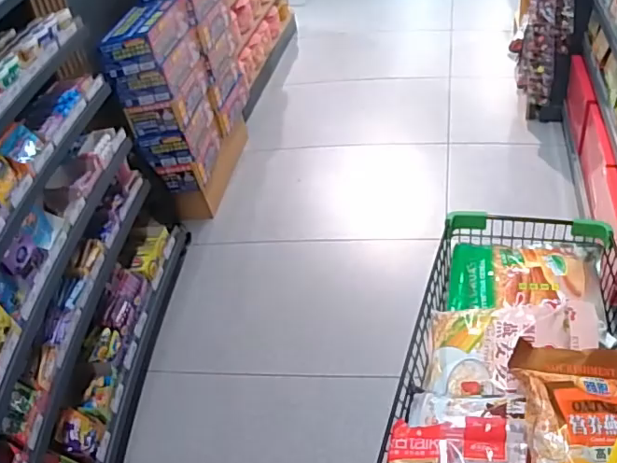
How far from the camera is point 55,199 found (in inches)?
67.59

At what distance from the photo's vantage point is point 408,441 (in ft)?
2.568

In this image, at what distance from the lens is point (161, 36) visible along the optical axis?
78.95 inches

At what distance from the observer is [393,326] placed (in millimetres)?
1883

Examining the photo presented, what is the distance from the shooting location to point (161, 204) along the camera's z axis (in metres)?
2.205

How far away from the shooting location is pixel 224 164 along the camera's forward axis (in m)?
2.564

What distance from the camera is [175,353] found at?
6.561 ft

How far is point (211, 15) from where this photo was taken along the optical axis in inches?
89.02
